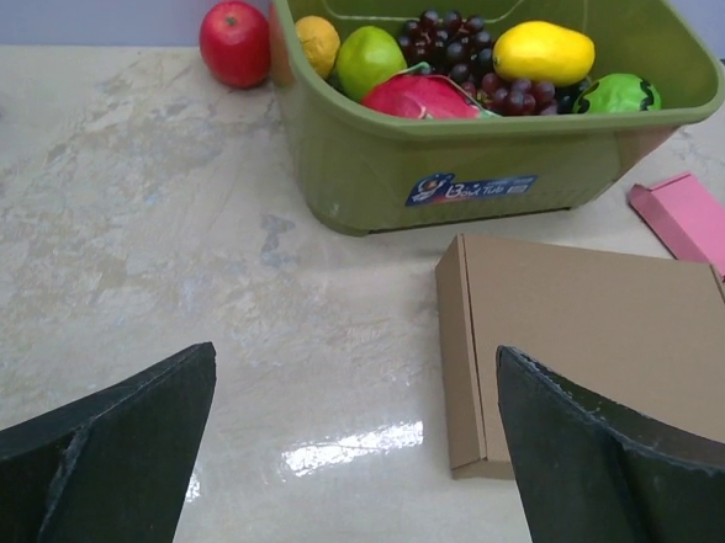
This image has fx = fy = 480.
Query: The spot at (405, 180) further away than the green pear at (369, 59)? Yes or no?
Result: No.
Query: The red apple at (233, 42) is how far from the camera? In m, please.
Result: 0.47 m.
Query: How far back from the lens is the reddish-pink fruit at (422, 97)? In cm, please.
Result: 40 cm.
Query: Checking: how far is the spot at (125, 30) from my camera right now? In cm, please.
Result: 51 cm.
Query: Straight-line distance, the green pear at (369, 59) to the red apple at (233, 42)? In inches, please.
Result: 5 in.
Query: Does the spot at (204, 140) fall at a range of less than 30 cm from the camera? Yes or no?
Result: No.
